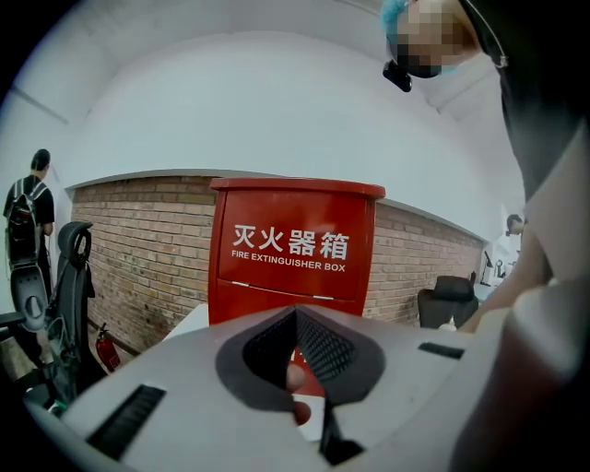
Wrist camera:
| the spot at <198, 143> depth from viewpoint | 19.9 inches. |
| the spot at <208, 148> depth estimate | 20.3 inches. |
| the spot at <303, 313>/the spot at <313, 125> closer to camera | The spot at <303, 313>. |
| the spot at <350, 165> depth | 24.0 inches. |
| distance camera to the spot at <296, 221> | 9.9 inches. |
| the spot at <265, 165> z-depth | 21.9 inches. |
